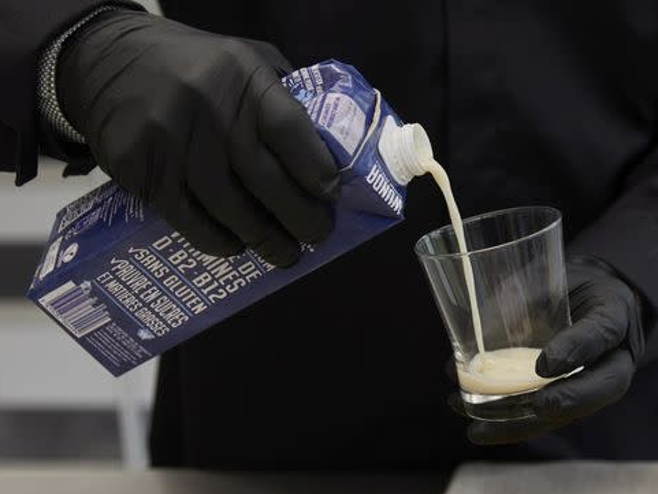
depth from camera for the clear glass tumbler
Answer in a sentence.
=> The clear glass tumbler appears at a camera distance of 114.7 cm.
Report the point-to-point distance between the black glove at (200, 133) and the milk carton at (194, 288). Reply in plain English.
=> Straight-line distance, the black glove at (200, 133) to the milk carton at (194, 288): 10.5 cm.
How far is the clear glass tumbler at (499, 303) from the surface at (75, 91)? Answer in a sentence.
=> The actual distance between the clear glass tumbler at (499, 303) and the surface at (75, 91) is close to 28.0 cm.
What is the depth value of the black glove at (200, 133)? Answer in a sentence.
=> In camera coordinates, the black glove at (200, 133) has a depth of 110.9 cm.
